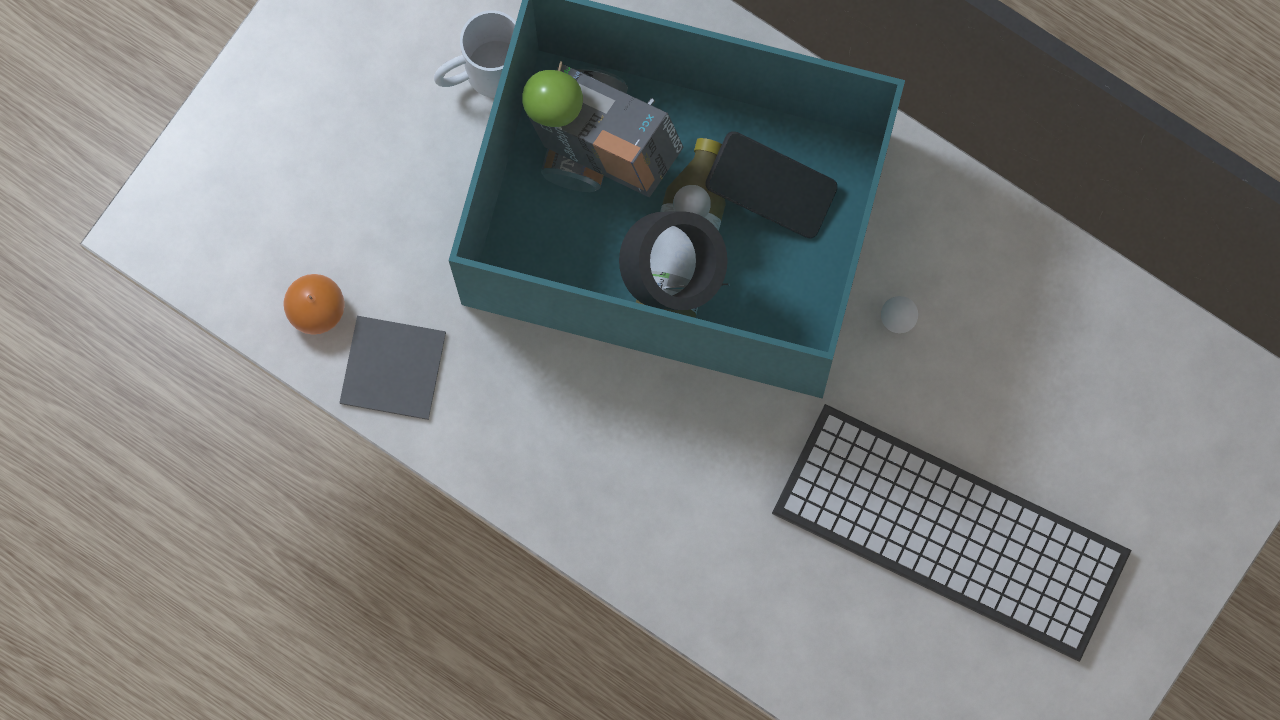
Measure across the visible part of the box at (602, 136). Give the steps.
True size: about 8.9 cm
Opposite edges: (588, 167), (624, 93)
Size in the image = sqrt((624 - 588)^2 + (167 - 93)^2) = 82 px
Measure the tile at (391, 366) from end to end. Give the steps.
True size: about 9.6 cm
Opposite edges: (348, 359), (437, 375)
Size in the image = sqrt((437 - 348)^2 + (375 - 359)^2) = 90 px
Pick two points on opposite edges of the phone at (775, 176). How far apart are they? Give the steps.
True size: about 6.7 cm
Opposite edges: (758, 213), (785, 156)
Size in the image = sqrt((785 - 758)^2 + (213 - 156)^2) = 63 px
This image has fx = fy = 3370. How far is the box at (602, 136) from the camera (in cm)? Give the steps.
Distance = focal length * true size / size in the image = 3370 * 8.9 / 82 = 365.8 cm
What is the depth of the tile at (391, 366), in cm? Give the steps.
Distance = focal length * true size / size in the image = 3370 * 9.6 / 90 = 359.5 cm
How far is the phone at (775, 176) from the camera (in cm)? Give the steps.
Distance = focal length * true size / size in the image = 3370 * 6.7 / 63 = 358.4 cm
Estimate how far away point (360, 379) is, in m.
3.598
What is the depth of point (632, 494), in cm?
357.9
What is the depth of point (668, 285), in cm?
355.1
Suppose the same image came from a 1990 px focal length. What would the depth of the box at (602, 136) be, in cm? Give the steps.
Distance = focal length * true size / size in the image = 1990 * 8.9 / 82 = 216.0 cm
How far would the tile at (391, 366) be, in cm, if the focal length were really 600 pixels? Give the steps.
Distance = focal length * true size / size in the image = 600 * 9.6 / 90 = 64.0 cm
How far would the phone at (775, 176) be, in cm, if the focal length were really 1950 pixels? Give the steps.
Distance = focal length * true size / size in the image = 1950 * 6.7 / 63 = 207.4 cm
